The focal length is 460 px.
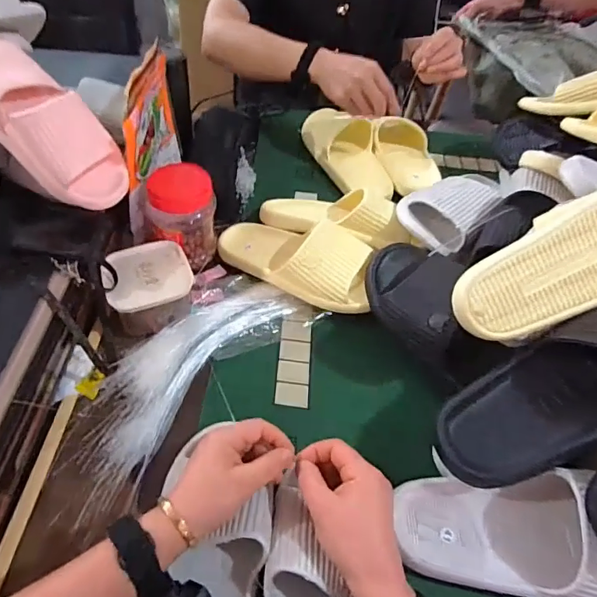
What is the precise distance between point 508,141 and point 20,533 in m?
0.86

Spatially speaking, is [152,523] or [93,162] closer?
[152,523]

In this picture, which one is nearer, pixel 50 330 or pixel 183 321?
pixel 50 330

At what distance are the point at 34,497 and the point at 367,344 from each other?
1.335ft

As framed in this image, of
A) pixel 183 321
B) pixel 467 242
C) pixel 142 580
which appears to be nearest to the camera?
pixel 142 580

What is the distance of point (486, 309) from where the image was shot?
0.47 meters

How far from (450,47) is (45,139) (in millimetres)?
653

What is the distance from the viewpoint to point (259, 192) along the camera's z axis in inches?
30.10

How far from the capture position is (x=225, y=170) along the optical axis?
718 mm

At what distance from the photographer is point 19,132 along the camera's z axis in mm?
468

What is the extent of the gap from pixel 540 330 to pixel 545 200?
0.707 ft

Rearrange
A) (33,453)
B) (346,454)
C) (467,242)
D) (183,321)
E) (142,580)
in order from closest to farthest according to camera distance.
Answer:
(142,580) → (346,454) → (33,453) → (183,321) → (467,242)

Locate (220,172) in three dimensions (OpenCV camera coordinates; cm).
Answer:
(-13.0, -20.7, 71.6)

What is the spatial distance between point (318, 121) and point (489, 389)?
60.3 centimetres

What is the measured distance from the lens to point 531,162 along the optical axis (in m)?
0.71

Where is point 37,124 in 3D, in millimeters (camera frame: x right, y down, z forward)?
(-295, -196, 467)

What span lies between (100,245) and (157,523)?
0.33 metres

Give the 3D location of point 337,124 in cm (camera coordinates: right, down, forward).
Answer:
(6.7, -32.6, 84.5)

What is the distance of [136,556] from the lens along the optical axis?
1.113ft

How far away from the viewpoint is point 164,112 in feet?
2.10

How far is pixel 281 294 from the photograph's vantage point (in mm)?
635

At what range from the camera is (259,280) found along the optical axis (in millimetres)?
645

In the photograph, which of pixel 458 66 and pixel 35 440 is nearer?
pixel 35 440
